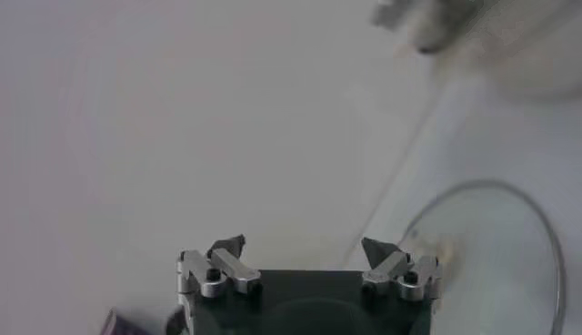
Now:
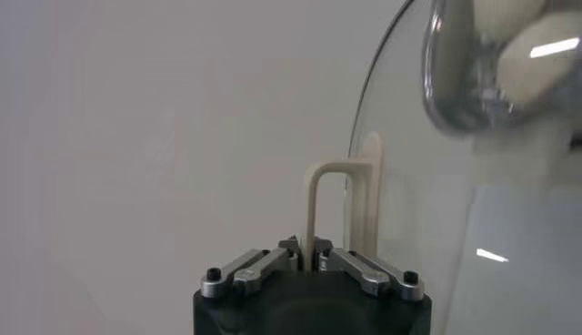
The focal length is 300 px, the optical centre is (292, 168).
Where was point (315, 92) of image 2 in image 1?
[307, 12]
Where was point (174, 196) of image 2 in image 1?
[163, 68]
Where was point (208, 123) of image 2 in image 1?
[209, 12]
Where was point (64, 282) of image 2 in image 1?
[51, 115]
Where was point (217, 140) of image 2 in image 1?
[212, 30]
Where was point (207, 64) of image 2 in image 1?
out of view
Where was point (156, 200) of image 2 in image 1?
[147, 67]
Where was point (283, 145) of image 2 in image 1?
[267, 51]
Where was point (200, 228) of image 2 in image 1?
[178, 102]
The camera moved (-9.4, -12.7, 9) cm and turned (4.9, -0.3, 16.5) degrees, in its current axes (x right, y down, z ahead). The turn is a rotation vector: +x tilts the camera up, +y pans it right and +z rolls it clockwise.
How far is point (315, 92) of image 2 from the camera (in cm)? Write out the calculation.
Match in image 1: (307, 12)
Lens distortion: small
Corrected for the turn = (307, 12) rotated by (-4.9, 0.3, -16.5) degrees = (268, 45)
Disparity in x = 268 - 315 = -47 px
Pixels from centre = 268 - 292 = -24 px
Depth = (focal length · move right - pixels from centre · move ahead) / disparity = (300 · (-9.4) - (-24) · 9) / (-47) = (-2820 - (-216)) / (-47) = -2604 / (-47) = 55.4 cm
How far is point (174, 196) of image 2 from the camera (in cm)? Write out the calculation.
Match in image 1: (163, 68)
Lens distortion: small
Corrected for the turn = (163, 68) rotated by (-4.9, 0.3, -16.5) degrees = (148, 135)
Disparity in y = 135 - 196 = -61 px
Pixels from centre = 135 - 168 = -33 px
Depth = (focal length · move down - pixels from centre · move ahead) / disparity = (300 · (-12.7) - (-33) · 9) / (-61) = (-3810 - (-297)) / (-61) = -3513 / (-61) = 57.6 cm
